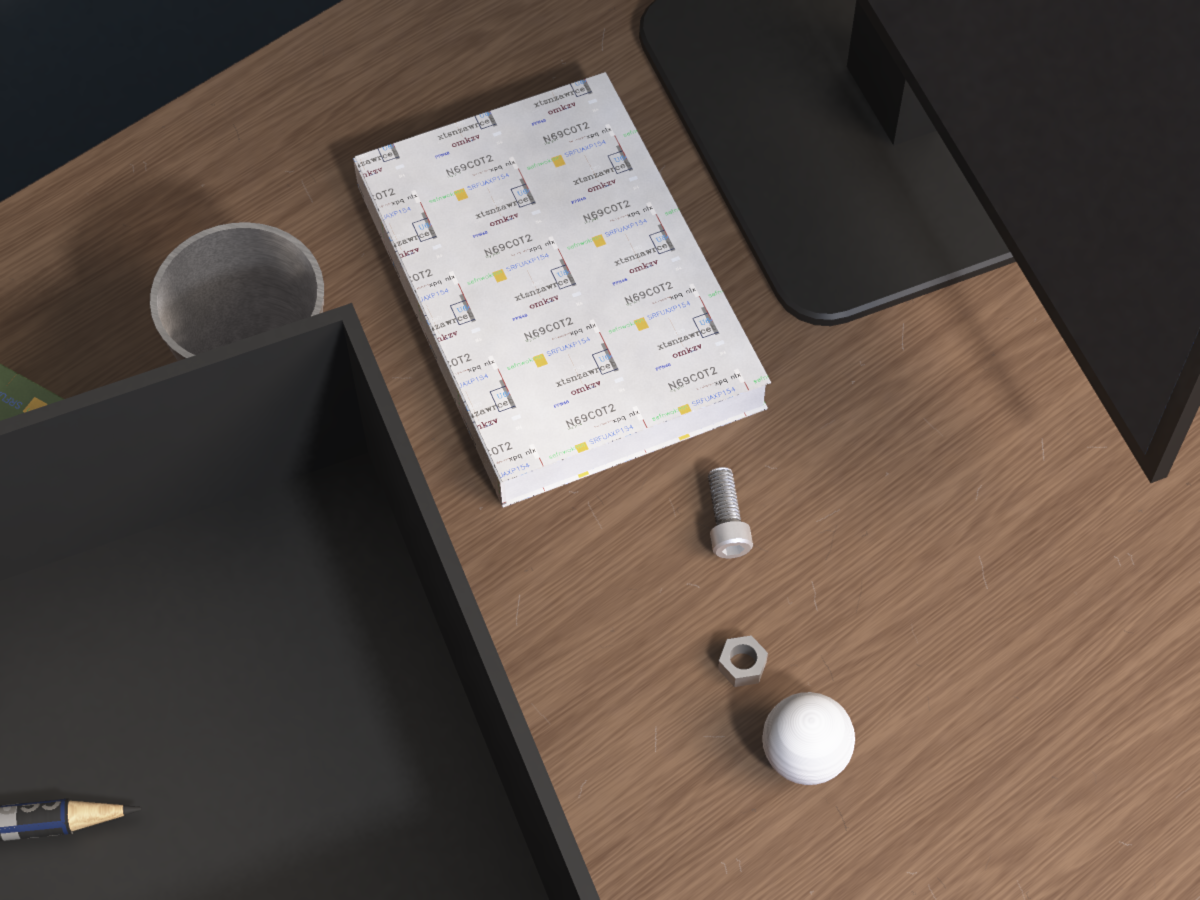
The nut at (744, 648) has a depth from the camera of 100.3 centimetres.
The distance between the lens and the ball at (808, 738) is 94.7 centimetres.
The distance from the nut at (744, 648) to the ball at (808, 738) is 6.9 centimetres.
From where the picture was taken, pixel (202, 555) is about 103.0 centimetres away.
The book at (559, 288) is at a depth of 107.4 centimetres.
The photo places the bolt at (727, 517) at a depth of 102.6 centimetres.
